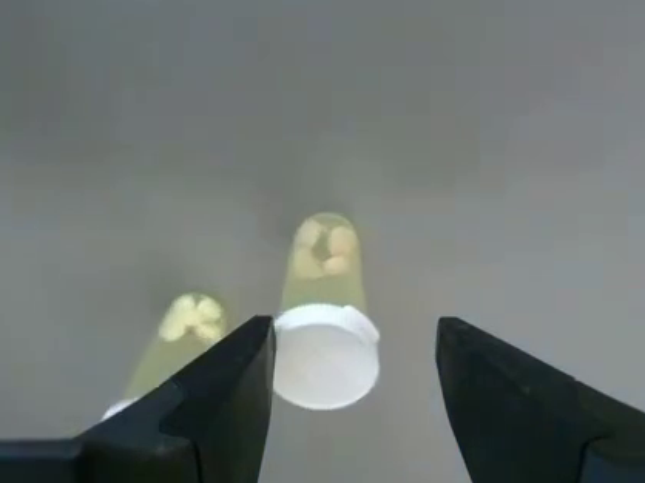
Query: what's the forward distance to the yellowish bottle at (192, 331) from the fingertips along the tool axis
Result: Something like 4.9 centimetres.
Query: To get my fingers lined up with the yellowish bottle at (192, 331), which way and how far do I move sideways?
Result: Something like 5.0 centimetres left.
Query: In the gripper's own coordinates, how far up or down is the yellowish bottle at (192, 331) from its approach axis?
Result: The gripper should go 2.6 centimetres down.
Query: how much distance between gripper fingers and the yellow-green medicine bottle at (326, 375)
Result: Something like 1.1 centimetres.
